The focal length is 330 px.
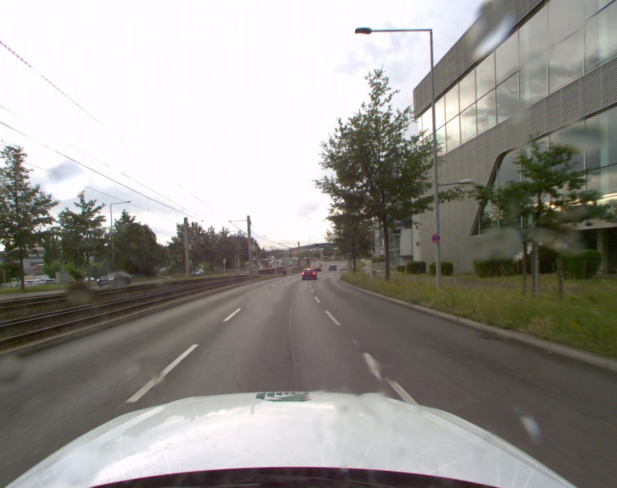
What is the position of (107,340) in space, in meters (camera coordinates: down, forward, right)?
(2.08, 6.63, -4.38)

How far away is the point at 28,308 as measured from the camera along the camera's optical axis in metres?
11.3

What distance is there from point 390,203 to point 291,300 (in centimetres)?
1265

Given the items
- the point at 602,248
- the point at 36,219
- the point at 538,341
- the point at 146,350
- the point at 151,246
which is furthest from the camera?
the point at 151,246

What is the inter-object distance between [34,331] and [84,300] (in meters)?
6.41

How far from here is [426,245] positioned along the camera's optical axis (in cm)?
4220

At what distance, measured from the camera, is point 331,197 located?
74.8 ft

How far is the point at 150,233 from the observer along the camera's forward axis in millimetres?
57956

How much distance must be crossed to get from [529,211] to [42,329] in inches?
526

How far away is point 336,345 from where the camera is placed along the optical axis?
644 cm

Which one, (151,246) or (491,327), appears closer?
(491,327)

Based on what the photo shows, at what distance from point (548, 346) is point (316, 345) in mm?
4136

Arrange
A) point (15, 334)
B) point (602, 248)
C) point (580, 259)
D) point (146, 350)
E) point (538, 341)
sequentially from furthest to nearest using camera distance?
point (602, 248) > point (580, 259) > point (15, 334) > point (538, 341) > point (146, 350)

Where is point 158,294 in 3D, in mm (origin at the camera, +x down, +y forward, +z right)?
(3027, 19171, -9214)

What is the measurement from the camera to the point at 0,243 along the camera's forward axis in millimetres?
26146

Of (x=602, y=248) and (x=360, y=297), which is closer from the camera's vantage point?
(x=360, y=297)

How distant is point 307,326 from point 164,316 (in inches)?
195

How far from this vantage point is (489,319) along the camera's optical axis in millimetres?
8183

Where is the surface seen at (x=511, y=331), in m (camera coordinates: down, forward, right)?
(1.84, 7.25, 4.22)

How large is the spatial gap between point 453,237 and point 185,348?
3507 centimetres

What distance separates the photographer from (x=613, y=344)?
557 centimetres

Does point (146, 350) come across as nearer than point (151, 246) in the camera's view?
Yes

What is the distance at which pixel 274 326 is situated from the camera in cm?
846
